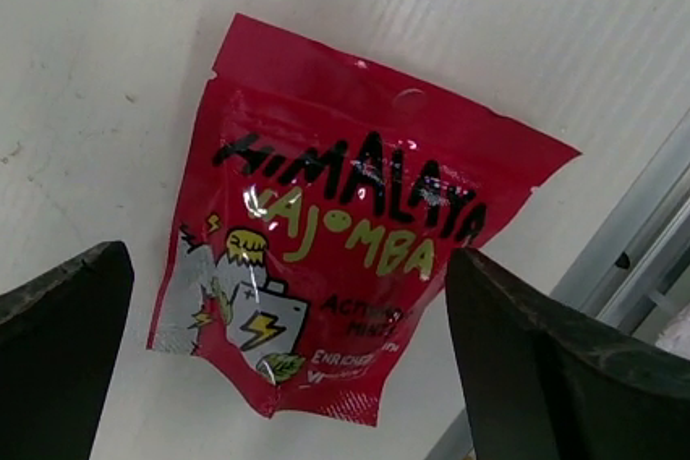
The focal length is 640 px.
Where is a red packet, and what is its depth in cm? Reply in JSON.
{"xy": [340, 174], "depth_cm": 14.9}
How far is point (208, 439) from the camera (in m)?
0.200
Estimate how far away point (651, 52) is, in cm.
16.2
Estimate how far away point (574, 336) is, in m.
0.089
